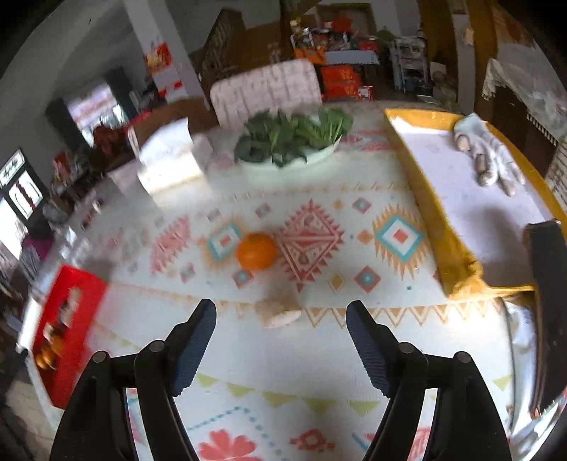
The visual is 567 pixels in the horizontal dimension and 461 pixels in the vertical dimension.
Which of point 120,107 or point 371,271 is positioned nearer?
point 371,271

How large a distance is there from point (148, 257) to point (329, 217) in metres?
0.241

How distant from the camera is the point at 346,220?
0.694ft

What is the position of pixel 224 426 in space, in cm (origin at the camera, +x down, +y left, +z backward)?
(13.7, 4.2, -11.8)

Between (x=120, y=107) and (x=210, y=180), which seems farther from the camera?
(x=120, y=107)

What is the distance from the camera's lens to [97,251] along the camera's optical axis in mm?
329

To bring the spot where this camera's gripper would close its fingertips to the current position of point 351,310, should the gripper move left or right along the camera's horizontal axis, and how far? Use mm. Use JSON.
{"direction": "right", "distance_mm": 35}

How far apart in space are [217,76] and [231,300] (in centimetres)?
382.8

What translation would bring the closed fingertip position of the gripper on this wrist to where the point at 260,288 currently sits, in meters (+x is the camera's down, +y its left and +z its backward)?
(0.002, 0.018, -0.060)

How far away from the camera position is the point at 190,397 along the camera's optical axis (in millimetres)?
137

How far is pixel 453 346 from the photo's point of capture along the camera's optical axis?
109mm

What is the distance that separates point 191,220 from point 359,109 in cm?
42.0

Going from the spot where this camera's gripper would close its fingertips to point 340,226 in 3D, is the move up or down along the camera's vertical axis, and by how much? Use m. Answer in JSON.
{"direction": "up", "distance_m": 0.055}

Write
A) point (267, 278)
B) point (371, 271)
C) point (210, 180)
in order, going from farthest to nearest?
point (210, 180), point (267, 278), point (371, 271)

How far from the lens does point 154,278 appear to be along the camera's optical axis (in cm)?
23.4

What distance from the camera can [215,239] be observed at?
24.5cm

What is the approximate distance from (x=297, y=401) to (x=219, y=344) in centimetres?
8.0

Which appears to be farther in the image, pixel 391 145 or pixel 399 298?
pixel 391 145

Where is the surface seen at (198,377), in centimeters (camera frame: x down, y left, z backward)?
(11.1, 6.8, -14.8)

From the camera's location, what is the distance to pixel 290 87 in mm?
635

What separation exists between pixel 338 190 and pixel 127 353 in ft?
1.004

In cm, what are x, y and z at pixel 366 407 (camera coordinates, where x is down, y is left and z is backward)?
(10.8, -5.7, -10.7)

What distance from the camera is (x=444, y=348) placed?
11.2cm

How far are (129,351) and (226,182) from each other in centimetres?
27.2

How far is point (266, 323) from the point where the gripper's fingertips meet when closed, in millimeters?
38

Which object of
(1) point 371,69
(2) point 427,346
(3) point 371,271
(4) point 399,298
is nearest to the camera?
(2) point 427,346

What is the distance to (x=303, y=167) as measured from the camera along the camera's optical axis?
0.284m
